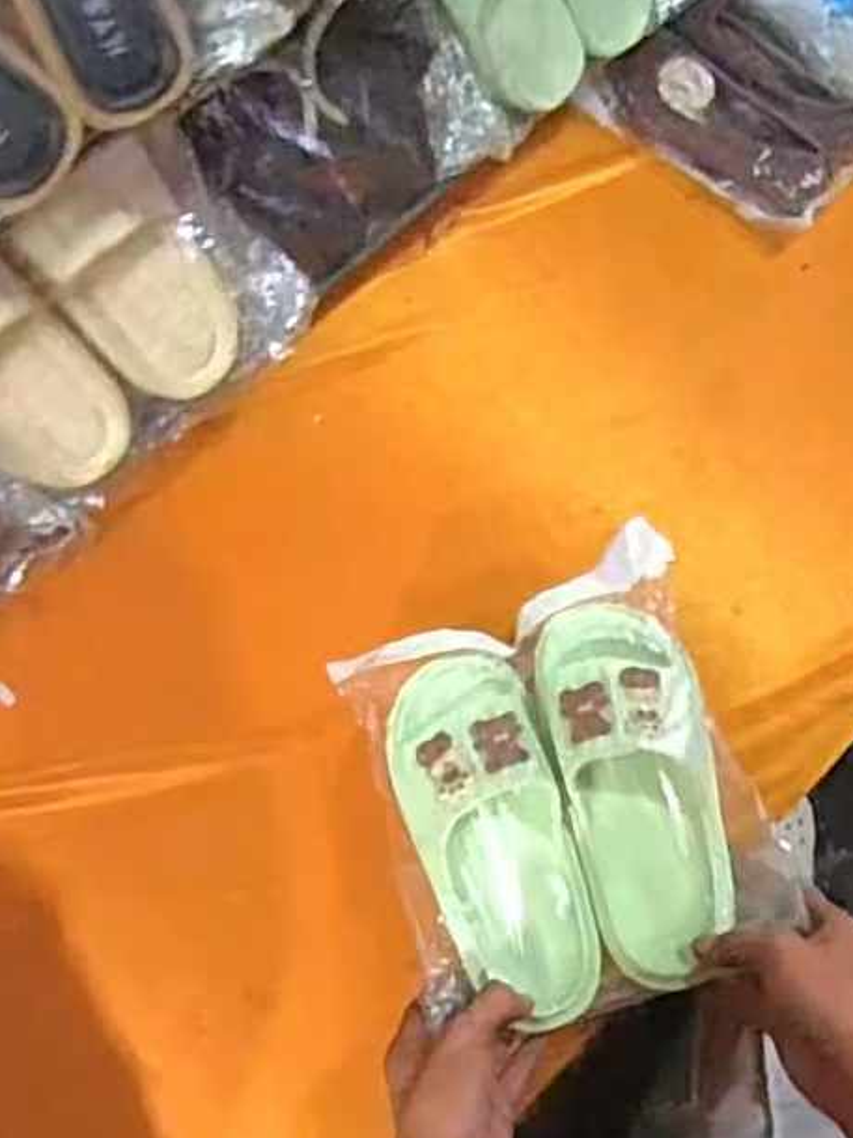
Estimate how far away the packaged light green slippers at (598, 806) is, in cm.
64.0
